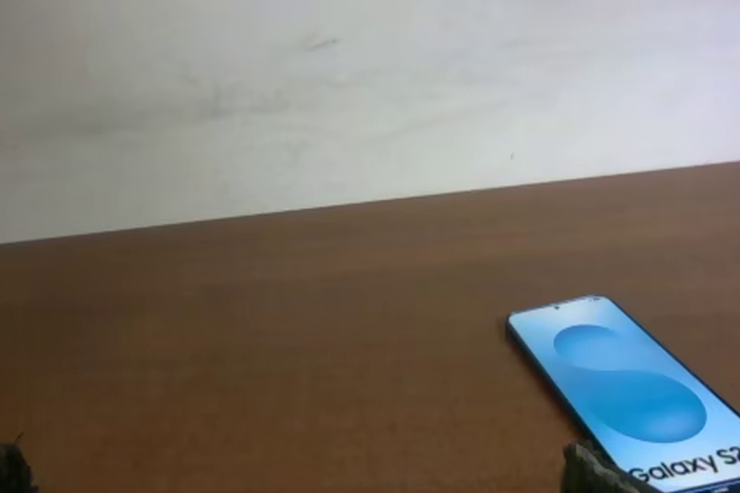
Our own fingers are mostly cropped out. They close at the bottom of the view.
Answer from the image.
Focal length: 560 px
Gripper needs to go left or right to reach the phone?
right
if the hand moves 0.08 m straight ahead, does it still fall short of the phone
Yes
